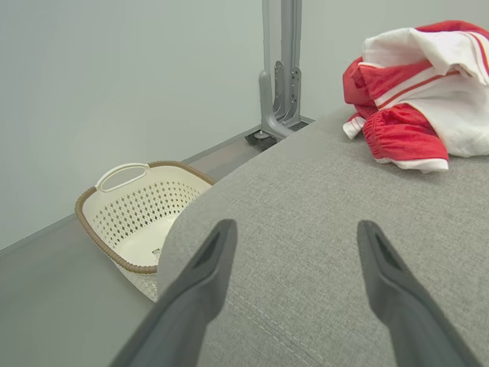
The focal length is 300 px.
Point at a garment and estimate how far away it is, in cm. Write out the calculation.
Location: (422, 79)
Edges: (441, 22), (452, 154)
Size in pixels = √((452 − 441)² + (154 − 22)²) = 132 px
Physical size ≈ 13.1 cm
Distance from the camera = focal length × physical size / size in pixels = 300 × 13.1 / 132 = 29.8 cm
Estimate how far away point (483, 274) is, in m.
0.20
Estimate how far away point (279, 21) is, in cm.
79.8
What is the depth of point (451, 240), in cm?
21.9
